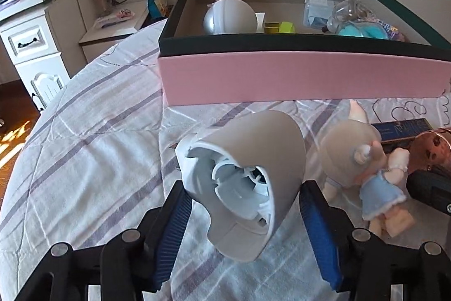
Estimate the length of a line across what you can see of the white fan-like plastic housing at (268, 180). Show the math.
True size ~ 4.9 cm
Edges: (201, 204), (305, 168)
Apparent size = sqrt((305 - 201)**2 + (204 - 168)**2) = 110 px
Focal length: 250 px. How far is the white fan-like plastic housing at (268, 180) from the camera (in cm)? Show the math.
Depth = focal length * true size / apparent size = 250 * 4.9 / 110 = 11.1 cm
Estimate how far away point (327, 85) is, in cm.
20.0
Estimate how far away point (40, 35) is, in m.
0.701
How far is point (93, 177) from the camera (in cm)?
14.6
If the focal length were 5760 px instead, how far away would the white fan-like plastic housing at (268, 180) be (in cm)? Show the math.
Depth = focal length * true size / apparent size = 5760 * 4.9 / 110 = 256.6 cm
